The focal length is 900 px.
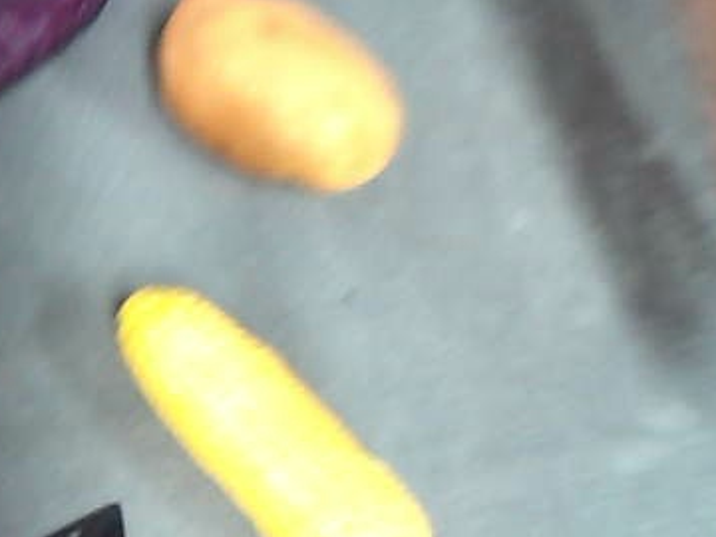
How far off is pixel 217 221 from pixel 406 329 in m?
0.085

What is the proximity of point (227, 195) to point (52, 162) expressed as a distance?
62mm

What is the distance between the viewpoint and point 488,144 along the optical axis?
1.369ft

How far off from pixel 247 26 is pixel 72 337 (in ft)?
0.403

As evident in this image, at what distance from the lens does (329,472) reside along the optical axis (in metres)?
0.288

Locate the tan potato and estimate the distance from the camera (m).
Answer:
(279,86), 0.324 m

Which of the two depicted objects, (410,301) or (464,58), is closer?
(410,301)

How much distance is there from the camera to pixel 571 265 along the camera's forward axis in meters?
0.409

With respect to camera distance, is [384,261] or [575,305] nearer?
[384,261]

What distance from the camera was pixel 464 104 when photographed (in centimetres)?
42.1

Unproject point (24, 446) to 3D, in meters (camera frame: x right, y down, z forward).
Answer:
(-0.107, 0.058, 0.297)

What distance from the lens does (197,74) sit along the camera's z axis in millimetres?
326

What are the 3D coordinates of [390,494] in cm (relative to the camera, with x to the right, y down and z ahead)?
(1.1, 7.5, 29.5)

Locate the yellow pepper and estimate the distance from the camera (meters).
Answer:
(279, 450), 0.286 meters

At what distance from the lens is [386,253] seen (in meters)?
0.375

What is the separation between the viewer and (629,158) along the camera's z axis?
44.6 cm

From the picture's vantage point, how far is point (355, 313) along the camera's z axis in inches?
14.15

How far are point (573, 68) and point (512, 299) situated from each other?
5.38 inches

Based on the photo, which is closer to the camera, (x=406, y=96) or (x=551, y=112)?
(x=406, y=96)
